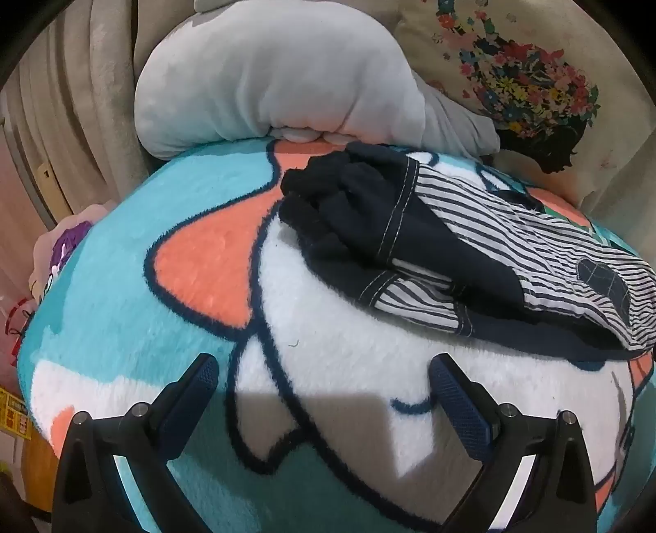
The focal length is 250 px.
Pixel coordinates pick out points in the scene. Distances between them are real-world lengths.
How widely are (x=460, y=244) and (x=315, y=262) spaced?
7.8 centimetres

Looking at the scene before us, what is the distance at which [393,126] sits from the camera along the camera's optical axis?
0.702ft

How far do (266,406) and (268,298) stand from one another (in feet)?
0.180

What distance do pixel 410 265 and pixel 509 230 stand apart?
90mm

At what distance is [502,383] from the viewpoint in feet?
0.314

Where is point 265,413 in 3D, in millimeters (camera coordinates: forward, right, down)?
(92, -25, 55)

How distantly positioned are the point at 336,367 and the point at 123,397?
0.111 meters

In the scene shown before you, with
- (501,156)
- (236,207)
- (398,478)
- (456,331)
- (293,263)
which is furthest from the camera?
(501,156)

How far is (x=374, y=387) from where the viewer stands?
100 mm

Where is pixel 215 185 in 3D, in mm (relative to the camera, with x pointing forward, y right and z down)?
(202, -99, -86)

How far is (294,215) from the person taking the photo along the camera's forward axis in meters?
0.136

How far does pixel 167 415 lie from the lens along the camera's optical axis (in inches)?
2.36

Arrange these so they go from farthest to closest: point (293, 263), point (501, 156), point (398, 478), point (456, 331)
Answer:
point (501, 156)
point (293, 263)
point (456, 331)
point (398, 478)

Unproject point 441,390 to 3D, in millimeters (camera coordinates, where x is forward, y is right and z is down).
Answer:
(91, 49, 46)

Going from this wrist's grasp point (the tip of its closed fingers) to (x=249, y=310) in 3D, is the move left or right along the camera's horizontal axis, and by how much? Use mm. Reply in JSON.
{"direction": "left", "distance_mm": 37}

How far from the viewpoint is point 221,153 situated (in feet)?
0.813

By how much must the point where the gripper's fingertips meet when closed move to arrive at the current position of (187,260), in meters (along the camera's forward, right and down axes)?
(0.012, -0.087, -0.047)

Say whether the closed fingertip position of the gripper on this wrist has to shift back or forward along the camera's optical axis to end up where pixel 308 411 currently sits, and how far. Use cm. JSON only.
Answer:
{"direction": "back", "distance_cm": 3.7}

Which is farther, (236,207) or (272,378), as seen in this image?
(236,207)

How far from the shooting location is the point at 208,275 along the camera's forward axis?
136 mm

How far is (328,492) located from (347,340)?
69mm

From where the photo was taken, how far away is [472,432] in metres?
0.062

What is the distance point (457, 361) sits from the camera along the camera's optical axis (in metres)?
0.105

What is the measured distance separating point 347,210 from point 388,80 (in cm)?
15.9

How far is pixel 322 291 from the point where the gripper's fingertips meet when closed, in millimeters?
29

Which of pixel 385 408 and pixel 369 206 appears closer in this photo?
pixel 385 408

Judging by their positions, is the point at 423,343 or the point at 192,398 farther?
the point at 423,343
